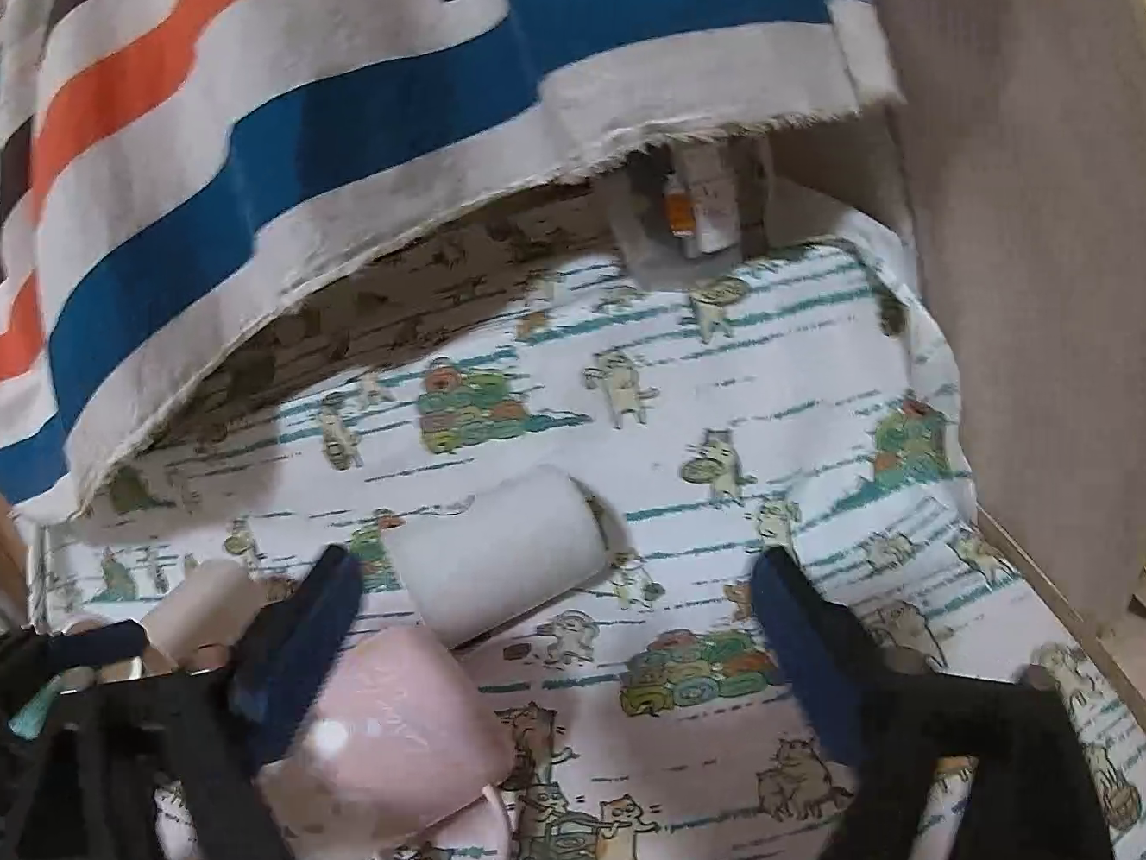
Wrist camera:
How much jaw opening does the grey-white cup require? roughly 7.3 centimeters
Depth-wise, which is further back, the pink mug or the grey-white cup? the grey-white cup
